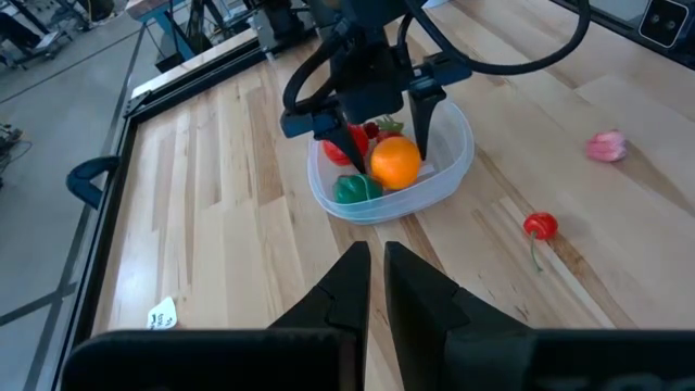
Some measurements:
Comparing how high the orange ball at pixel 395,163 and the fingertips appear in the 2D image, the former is higher.
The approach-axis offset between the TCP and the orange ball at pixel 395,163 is 10 inches.
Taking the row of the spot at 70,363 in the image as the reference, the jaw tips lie above it.
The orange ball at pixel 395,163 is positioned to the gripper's right.
